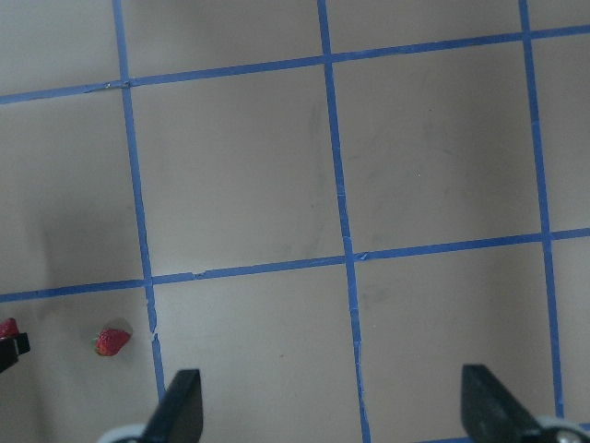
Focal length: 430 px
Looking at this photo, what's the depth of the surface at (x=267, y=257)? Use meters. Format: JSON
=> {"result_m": 0.515}
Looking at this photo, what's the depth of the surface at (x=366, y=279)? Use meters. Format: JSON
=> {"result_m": 0.515}
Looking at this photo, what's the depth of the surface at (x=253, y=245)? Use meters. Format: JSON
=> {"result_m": 0.514}
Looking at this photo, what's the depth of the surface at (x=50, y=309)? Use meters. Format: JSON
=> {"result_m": 0.519}
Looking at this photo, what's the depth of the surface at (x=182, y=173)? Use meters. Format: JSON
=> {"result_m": 0.511}
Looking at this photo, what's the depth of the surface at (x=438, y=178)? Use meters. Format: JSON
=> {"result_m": 0.509}
